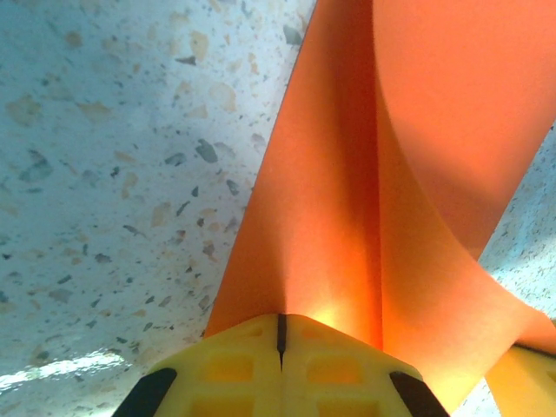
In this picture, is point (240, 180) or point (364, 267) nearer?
point (240, 180)

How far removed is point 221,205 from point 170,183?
1.1cm

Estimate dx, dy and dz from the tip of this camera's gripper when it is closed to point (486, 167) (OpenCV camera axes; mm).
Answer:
(66, -47, 15)

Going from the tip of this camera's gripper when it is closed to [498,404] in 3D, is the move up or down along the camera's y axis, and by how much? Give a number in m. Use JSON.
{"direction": "down", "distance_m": 0.024}

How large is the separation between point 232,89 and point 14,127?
34mm

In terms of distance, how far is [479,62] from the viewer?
0.087 m

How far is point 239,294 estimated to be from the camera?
8.2 cm

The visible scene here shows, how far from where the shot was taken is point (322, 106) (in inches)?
2.76

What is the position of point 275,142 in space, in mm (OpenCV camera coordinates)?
(0, -13, 69)

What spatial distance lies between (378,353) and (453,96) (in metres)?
0.067

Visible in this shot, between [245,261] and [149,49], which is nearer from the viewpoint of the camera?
[149,49]

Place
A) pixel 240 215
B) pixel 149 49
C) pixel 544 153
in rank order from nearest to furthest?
pixel 149 49, pixel 240 215, pixel 544 153

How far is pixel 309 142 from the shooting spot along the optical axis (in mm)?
72

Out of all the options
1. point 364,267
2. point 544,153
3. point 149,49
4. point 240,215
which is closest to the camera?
point 149,49

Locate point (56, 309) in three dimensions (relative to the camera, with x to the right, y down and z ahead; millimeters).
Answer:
(-42, 19, 63)

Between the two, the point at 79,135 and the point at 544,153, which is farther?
the point at 544,153

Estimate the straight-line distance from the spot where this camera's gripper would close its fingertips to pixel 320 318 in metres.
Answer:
0.013

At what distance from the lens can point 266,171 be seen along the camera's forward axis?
71mm

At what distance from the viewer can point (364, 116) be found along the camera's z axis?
0.251 ft

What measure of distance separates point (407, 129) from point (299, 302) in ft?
0.175

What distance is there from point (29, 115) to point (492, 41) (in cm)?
10.3

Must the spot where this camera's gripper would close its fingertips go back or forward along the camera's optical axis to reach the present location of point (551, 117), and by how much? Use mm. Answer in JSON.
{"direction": "forward", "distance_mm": 21}

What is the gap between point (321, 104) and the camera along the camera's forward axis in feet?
0.229

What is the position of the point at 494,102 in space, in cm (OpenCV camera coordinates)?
(6.2, -3.0, 9.6)

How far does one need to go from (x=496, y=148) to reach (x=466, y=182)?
14 mm

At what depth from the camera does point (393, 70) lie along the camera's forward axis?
0.247ft

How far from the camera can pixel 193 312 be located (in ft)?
0.258
